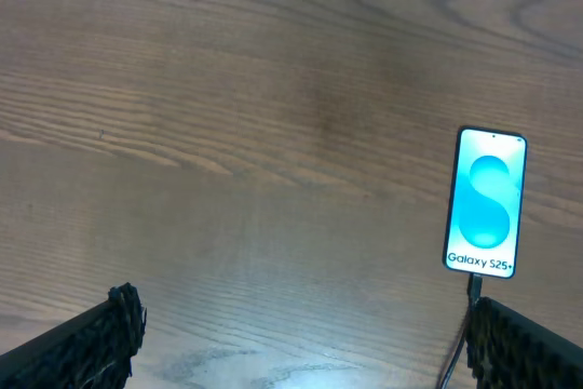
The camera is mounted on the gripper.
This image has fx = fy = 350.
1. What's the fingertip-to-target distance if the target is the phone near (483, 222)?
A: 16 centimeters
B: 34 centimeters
B
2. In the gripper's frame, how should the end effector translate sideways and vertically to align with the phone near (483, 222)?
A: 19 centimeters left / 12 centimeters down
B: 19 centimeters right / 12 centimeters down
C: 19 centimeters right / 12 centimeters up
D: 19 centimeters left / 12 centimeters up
B
